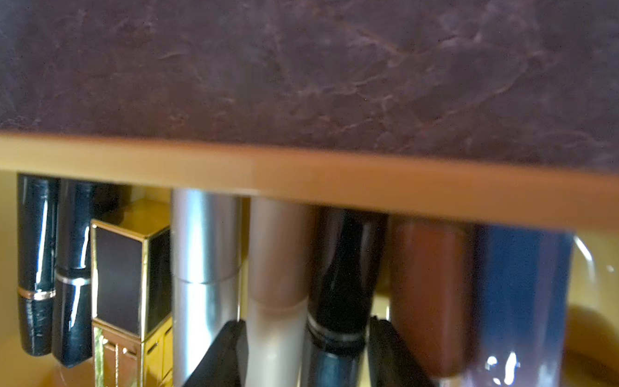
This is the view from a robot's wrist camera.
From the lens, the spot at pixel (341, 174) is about 3.9 centimetres away.
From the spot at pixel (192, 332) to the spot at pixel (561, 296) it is 10.4 centimetres.
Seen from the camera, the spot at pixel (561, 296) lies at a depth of 7.8 centimetres.
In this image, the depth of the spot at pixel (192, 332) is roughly 10.6 centimetres.
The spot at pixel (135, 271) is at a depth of 10.5 centimetres.
